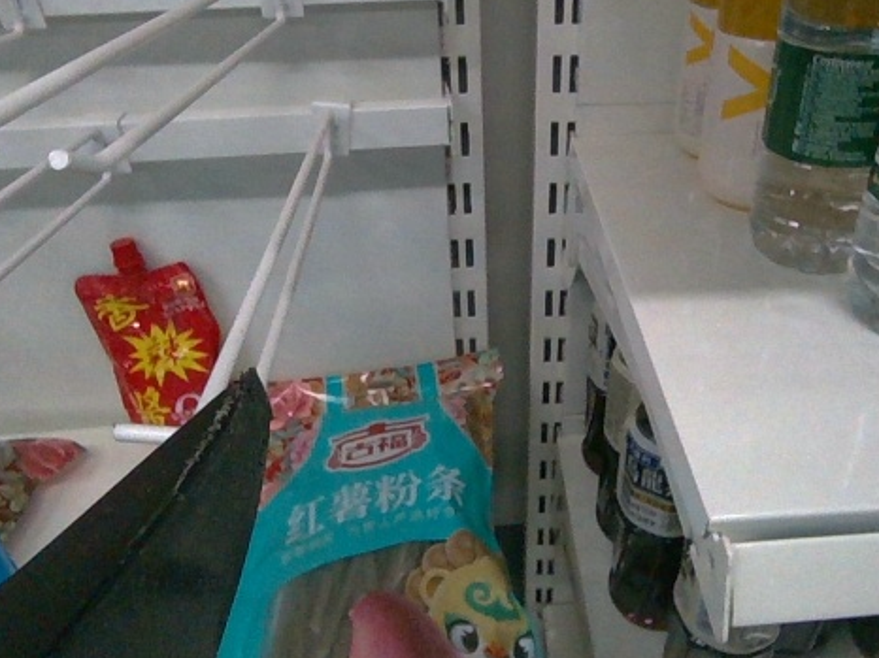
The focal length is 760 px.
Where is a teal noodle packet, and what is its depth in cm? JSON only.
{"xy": [380, 523], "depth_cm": 49.2}
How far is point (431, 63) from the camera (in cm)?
51.6
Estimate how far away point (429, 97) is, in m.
0.524
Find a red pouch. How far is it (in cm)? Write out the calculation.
Pixel: (153, 319)
Edges: (107, 350), (209, 306)
Apparent span = √((209 - 107)² + (350 - 306)²) = 111 px
True span ≈ 8.7 cm
Depth = focal length × true span / apparent span = 760 × 8.7 / 111 = 59.6 cm
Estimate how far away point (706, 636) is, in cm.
42.0
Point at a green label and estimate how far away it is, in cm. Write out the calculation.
Pixel: (827, 102)
Edges: (820, 165), (836, 53)
Apparent span = √((836 - 820)² + (165 - 53)²) = 113 px
True span ≈ 5.3 cm
Depth = focal length × true span / apparent span = 760 × 5.3 / 113 = 35.6 cm
